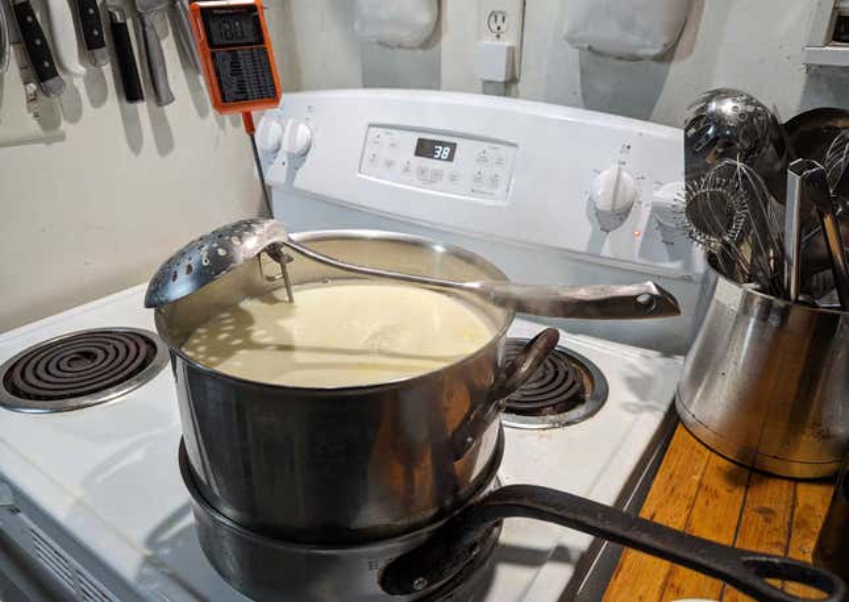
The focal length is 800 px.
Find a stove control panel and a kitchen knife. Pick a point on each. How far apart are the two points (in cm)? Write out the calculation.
Stove control panel: at (486, 173), depth ≈ 104.1 cm
Kitchen knife: at (125, 55), depth ≈ 112.7 cm
Gap in the image plane ≈ 53.1 cm
Depth gap = 112.7 − 104.1 = 8.6 cm
Straight-line distance = √(gap in the image plane² + depth gap²) = √(53.1² + 8.6²) = 53.8 cm
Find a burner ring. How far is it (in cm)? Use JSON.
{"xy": [556, 391], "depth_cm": 91.8}
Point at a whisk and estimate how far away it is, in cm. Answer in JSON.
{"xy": [736, 224], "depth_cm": 81.9}
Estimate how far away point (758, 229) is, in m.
0.80
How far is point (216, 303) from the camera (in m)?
0.76
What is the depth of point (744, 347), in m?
0.80
